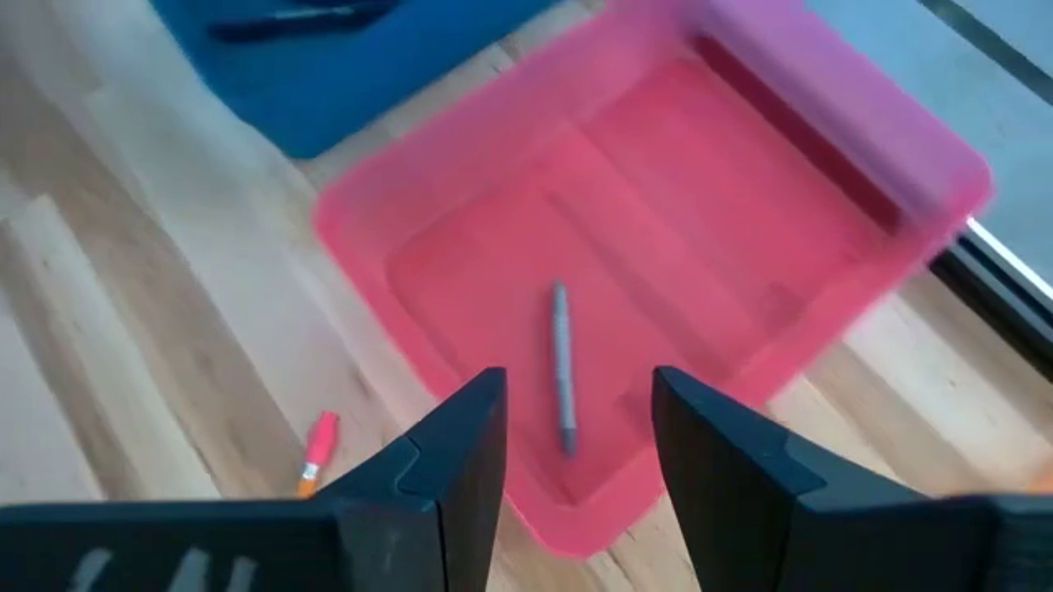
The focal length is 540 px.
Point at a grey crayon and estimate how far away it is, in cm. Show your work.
Location: (561, 382)
Endpoints: (557, 281), (568, 455)
Size in the image = sqrt((568 - 557)^2 + (455 - 281)^2) = 174 px
Actual size: about 8.8 cm
Distance = focal length * actual size / size in the image = 540 * 8.8 / 174 = 27.3 cm
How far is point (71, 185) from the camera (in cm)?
30.7
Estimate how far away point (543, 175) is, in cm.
30.4
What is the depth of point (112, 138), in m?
0.32
